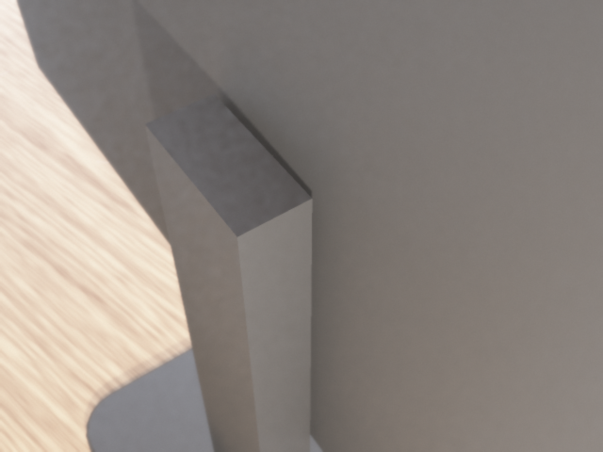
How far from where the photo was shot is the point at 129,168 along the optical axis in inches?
16.36

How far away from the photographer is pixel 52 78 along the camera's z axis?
487 millimetres

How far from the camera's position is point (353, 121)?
0.614 feet

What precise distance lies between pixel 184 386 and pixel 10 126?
0.30 meters

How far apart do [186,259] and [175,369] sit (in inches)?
9.15

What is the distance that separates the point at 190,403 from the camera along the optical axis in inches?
18.91

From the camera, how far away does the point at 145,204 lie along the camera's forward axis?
1.387 ft

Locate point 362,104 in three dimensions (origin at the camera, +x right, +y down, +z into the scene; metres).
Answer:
(0.014, -0.028, 0.180)

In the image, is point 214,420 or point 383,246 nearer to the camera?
point 383,246

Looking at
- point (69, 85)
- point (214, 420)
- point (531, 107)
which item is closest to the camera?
point (531, 107)

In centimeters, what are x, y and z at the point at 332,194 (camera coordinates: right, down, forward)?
(0.8, -0.9, 21.6)

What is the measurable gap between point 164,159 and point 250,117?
0.03 metres

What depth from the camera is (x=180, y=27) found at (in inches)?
10.14

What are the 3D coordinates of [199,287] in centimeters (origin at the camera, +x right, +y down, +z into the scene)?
(-3.7, 2.2, 28.2)

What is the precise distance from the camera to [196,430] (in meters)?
0.47

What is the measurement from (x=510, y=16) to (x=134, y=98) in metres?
0.24

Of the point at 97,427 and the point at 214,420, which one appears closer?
the point at 214,420

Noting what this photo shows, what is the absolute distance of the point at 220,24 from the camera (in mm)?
228

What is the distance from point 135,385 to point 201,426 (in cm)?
5.1

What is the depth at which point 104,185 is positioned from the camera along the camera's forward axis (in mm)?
610

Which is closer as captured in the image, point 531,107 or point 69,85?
point 531,107

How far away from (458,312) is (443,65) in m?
0.06

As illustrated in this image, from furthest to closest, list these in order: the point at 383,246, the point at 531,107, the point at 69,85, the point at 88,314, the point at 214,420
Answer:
the point at 88,314
the point at 69,85
the point at 214,420
the point at 383,246
the point at 531,107
